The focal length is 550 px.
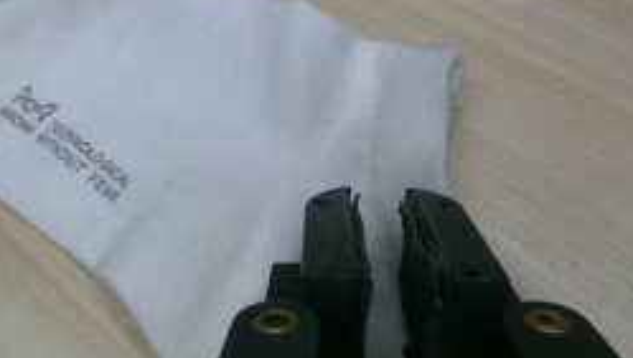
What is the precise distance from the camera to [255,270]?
97mm

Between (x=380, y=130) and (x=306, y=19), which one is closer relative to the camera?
(x=380, y=130)

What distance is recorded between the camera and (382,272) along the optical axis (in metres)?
0.093

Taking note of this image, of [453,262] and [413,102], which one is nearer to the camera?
[453,262]

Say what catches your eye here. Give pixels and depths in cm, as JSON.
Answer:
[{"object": "sock", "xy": [174, 87], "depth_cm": 13.9}]

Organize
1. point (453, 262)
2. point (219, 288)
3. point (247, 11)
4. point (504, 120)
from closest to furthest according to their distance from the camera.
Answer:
point (453, 262)
point (219, 288)
point (504, 120)
point (247, 11)

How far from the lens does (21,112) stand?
0.139m

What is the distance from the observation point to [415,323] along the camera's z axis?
0.082 metres

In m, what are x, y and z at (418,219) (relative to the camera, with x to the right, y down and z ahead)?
(0.016, 0.007, 0.088)

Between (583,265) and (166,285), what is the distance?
0.086 m

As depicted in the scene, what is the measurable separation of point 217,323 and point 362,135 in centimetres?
4.5

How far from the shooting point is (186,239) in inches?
4.69

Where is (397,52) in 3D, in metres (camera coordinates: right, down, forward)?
(0.019, -0.030, 0.130)

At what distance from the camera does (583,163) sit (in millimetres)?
121

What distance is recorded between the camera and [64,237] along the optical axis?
12.3 centimetres

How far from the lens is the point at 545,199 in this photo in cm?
11.8

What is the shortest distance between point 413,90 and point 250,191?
39mm
